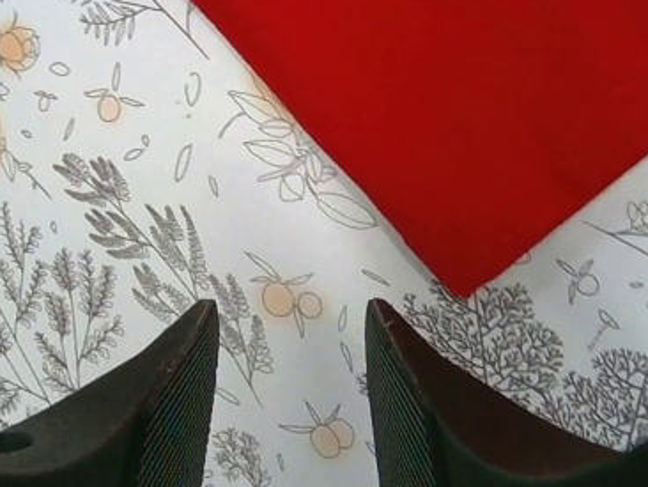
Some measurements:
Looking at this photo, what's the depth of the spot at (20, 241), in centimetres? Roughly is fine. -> 26 centimetres
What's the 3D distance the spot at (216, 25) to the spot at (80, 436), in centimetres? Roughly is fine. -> 17 centimetres
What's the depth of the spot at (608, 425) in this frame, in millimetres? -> 196 millimetres
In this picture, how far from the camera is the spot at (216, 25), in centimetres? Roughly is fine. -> 22 centimetres
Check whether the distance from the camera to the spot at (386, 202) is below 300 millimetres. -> Yes
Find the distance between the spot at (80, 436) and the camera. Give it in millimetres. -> 77 millimetres
